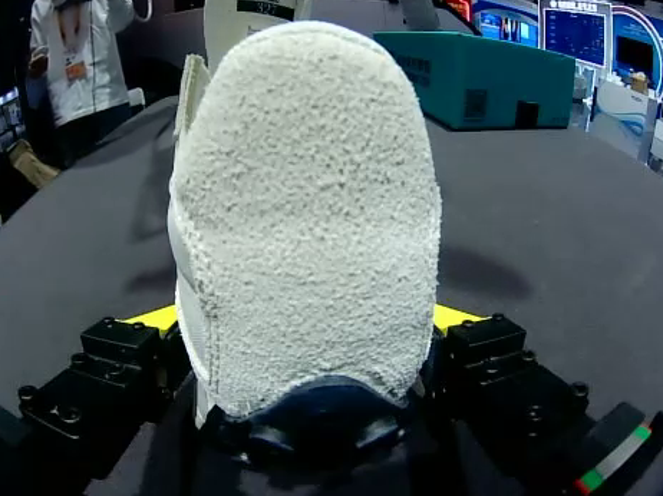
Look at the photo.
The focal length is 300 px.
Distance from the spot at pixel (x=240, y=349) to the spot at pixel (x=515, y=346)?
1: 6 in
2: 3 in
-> 2
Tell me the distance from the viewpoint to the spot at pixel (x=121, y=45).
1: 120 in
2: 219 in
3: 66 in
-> 3
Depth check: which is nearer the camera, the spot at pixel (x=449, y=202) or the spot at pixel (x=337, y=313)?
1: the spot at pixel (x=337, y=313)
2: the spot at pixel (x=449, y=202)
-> 1
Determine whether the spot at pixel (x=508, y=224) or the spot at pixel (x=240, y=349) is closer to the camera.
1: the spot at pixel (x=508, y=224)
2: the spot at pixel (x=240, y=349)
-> 2
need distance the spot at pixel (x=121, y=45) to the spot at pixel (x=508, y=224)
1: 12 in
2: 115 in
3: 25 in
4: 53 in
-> 2
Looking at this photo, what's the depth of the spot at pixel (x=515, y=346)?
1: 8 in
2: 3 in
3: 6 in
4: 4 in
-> 2
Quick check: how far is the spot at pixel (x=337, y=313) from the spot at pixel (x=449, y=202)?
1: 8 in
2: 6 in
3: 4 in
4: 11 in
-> 1
